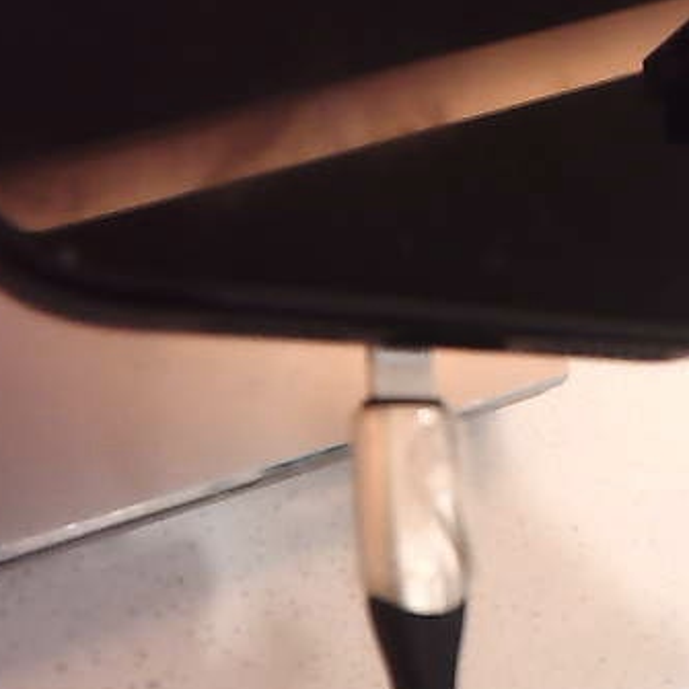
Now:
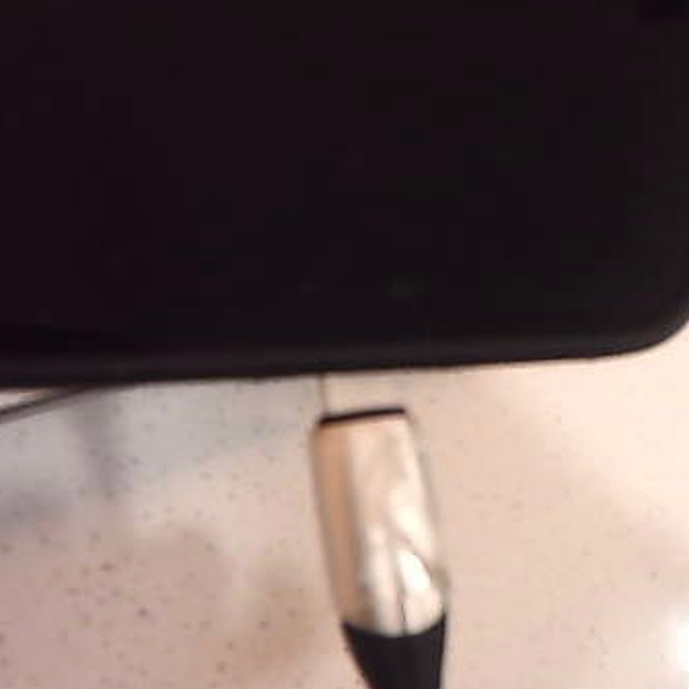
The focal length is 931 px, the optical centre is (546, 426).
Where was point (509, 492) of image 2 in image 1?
[527, 602]
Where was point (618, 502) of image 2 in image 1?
[632, 610]
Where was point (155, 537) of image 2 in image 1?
[196, 655]
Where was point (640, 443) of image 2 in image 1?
[654, 550]
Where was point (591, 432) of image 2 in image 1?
[606, 541]
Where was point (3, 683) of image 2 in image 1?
out of view
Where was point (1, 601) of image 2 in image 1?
out of view
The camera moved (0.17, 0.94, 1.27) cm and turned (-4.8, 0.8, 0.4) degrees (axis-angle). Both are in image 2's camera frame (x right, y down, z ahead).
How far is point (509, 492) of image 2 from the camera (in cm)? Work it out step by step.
In image 1: (527, 602)
Lens distortion: small
Corrected for the turn = (527, 602) rotated by (4.8, -0.8, -0.4) degrees = (515, 523)
Shift in y = 523 − 492 = 31 px
Pixels from centre = 523 − 426 = 97 px
Depth = (focal length × move down − pixels from centre × move ahead) / shift = (931 × 0.94 − 97 × 1.27) / 31 = (875.14 − 123.19) / 31 = 751.95 / 31 = 24.3 cm
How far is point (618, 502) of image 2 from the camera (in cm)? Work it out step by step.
In image 1: (632, 610)
Lens distortion: small
Corrected for the turn = (632, 610) rotated by (4.8, -0.8, -0.4) degrees = (619, 529)
Shift in y = 529 − 502 = 27 px
Pixels from centre = 529 − 426 = 103 px
Depth = (focal length × move down − pixels from centre × move ahead) / shift = (931 × 0.94 − 103 × 1.27) / 27 = (875.14 − 130.81) / 27 = 744.33 / 27 = 27.6 cm
